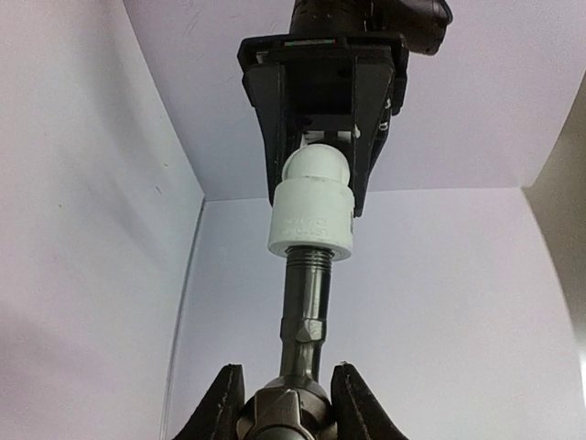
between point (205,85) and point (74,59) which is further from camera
Point (205,85).
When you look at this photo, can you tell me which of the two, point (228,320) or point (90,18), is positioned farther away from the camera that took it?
Point (228,320).
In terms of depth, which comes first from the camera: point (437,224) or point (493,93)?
Point (493,93).
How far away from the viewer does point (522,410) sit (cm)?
43.8 cm.
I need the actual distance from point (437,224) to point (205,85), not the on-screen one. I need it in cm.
63.7 cm.
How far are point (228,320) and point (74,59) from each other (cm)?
56.8 cm.
